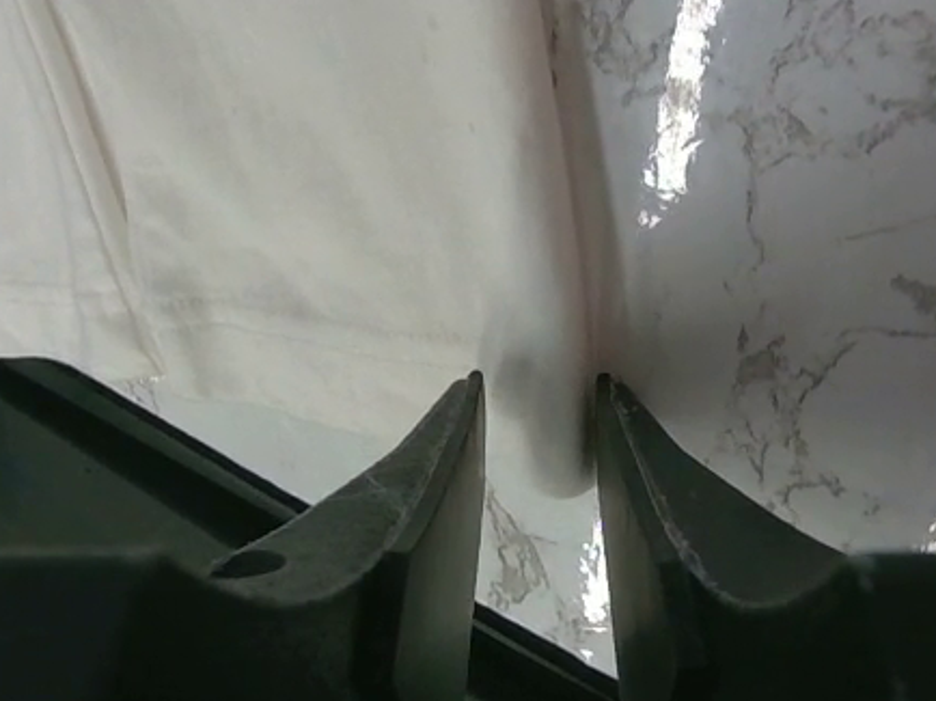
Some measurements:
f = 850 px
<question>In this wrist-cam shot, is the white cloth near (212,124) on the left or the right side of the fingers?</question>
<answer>left</answer>
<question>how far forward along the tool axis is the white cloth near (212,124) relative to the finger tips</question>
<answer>5.3 cm</answer>
